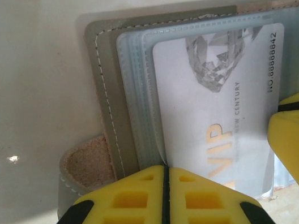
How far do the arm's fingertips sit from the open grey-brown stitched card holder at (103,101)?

It measures 42 mm.

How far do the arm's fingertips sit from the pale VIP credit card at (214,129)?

It measures 29 mm.

